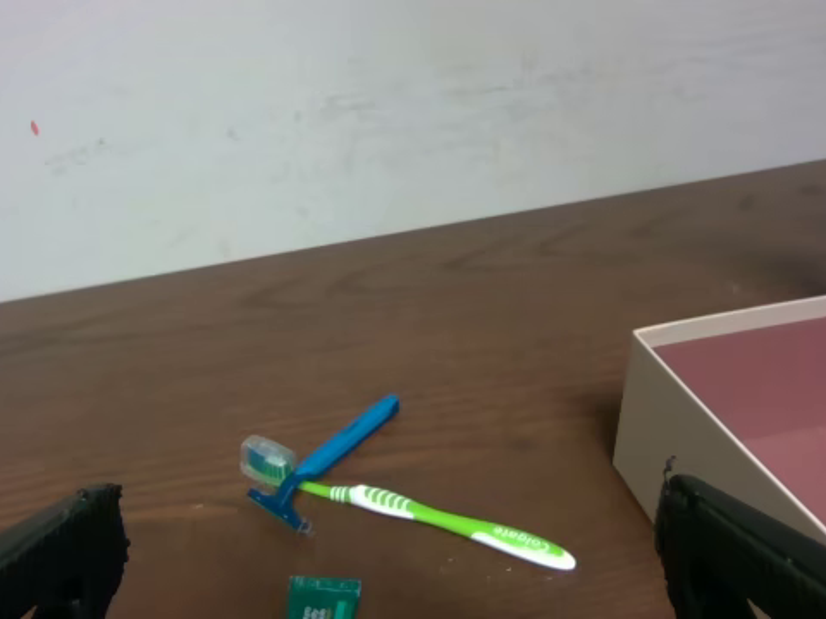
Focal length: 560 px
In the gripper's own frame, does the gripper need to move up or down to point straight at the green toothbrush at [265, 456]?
down

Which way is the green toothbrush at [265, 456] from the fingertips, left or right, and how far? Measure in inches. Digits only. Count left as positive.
2.6

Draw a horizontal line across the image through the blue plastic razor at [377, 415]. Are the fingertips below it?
Yes.

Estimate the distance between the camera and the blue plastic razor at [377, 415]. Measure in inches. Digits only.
14.2

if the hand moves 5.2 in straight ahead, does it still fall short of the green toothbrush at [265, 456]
Yes.

